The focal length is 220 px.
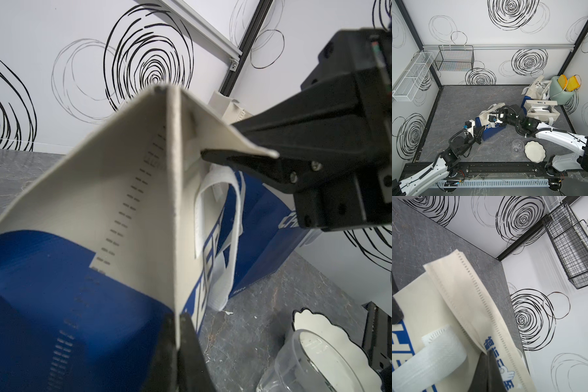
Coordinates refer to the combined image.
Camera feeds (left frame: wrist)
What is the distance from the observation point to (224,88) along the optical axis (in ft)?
2.881

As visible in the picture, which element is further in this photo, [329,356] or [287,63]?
[287,63]

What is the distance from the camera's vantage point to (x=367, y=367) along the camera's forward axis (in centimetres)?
37.2

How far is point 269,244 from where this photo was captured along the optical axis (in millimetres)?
345

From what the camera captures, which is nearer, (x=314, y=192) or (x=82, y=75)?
(x=314, y=192)

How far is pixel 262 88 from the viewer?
2.672 feet

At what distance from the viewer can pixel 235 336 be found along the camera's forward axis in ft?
1.116

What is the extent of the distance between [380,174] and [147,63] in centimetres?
66.5

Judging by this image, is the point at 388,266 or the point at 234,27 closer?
the point at 388,266

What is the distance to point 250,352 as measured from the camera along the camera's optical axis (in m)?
0.332

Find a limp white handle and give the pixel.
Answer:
[220,291]

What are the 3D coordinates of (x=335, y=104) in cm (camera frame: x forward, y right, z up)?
(11.9, 7.0, 4.3)

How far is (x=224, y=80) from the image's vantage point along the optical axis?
877mm

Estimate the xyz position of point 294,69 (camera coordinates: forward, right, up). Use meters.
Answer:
(0.751, 0.317, 0.385)

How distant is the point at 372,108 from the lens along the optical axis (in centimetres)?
11.7

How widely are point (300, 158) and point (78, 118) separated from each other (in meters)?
0.615

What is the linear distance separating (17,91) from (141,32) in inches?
13.28

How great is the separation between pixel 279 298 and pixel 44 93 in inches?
26.94
